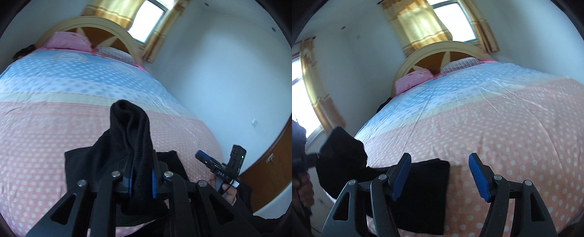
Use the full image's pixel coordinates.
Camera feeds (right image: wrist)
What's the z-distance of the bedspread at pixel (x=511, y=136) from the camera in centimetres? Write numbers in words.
Twenty centimetres.

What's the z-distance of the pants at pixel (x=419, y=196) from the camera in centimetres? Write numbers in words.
Sixteen centimetres.

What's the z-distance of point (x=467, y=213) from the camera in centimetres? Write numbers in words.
Twelve centimetres.

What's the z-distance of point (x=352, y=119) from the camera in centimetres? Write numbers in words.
One hundred forty-six centimetres.

